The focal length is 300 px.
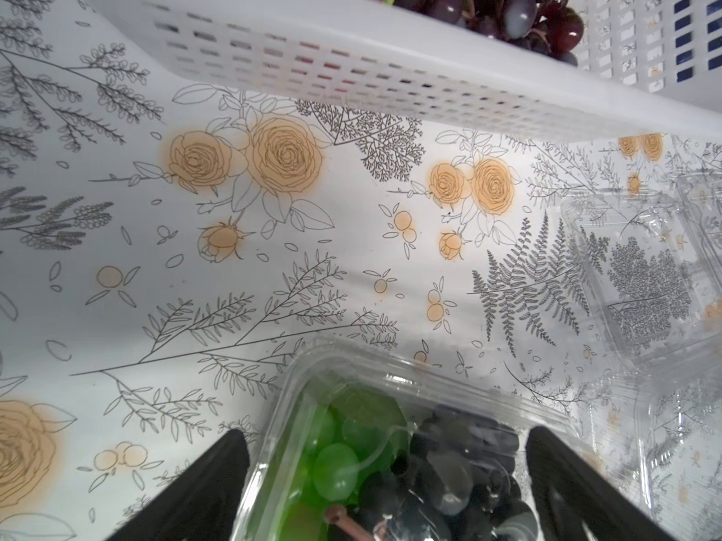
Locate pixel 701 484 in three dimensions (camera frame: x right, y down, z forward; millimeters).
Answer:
(367, 217, 301)

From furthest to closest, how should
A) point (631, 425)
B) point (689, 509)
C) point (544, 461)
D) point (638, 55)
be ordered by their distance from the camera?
point (689, 509) → point (631, 425) → point (638, 55) → point (544, 461)

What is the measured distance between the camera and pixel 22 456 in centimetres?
13.7

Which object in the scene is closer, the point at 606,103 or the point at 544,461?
the point at 544,461

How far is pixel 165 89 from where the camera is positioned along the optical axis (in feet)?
0.509

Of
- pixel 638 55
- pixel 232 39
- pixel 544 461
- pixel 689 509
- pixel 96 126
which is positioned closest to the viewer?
pixel 544 461

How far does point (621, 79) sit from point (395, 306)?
0.221m

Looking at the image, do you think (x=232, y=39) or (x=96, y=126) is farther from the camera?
(x=96, y=126)

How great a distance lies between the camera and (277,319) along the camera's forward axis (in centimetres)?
16.9

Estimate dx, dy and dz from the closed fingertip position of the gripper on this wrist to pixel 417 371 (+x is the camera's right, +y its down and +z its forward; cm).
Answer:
(3.0, 1.2, 10.0)

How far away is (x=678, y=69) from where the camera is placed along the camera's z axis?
0.178 m

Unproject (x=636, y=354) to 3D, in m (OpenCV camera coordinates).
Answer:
(0.261, 0.074, 0.270)

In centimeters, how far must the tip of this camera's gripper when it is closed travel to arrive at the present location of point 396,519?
5.6

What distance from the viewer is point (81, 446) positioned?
143 mm

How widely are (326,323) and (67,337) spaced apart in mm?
113

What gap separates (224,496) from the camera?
0.286 ft

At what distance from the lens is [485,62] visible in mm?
88

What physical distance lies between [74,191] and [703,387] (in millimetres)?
551

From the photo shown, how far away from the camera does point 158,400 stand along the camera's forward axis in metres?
0.152

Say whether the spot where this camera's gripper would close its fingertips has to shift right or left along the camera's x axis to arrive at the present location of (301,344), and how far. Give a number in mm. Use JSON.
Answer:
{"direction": "left", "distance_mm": 40}

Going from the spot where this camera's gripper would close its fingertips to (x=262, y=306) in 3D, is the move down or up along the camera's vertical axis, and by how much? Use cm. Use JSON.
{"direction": "up", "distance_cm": 3.2}

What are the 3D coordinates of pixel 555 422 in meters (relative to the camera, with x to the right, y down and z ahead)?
(0.156, 0.114, 0.233)

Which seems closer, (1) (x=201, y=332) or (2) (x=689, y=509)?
(1) (x=201, y=332)

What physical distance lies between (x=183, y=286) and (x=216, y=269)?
1.6 cm

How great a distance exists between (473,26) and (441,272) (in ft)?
0.445

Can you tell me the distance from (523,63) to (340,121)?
11.3 centimetres

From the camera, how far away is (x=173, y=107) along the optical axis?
0.156 m
